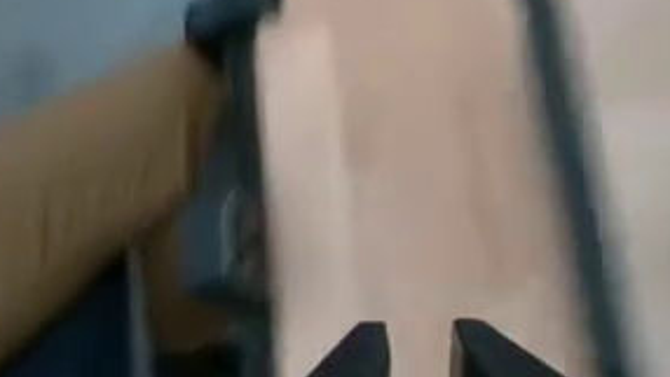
Estimate the camera's range to point [364, 293]. Report lengths in inches. Reply in plain English.

The camera's distance to point [364, 293] comes out to 14.5 inches.

How far back from the lens is point [282, 272] in inches? Reply in plain English.

Seen from the camera, point [282, 272] lies at a depth of 15.1 inches.

Work out how far point [322, 176] is from the camera's viewpoint. Report lengths in inches. Reply in plain English.

In camera coordinates, point [322, 176] has a depth of 15.6 inches.

Compute the depth of point [296, 286] in camera coordinates. Report lengths in inches. Reply in plain English.

From the look of it, point [296, 286] is 14.9 inches from the camera.

What depth would a depth sensor at the camera report for point [258, 19] in inches? Reply in plain English.

In this image, the depth of point [258, 19] is roughly 17.4 inches.

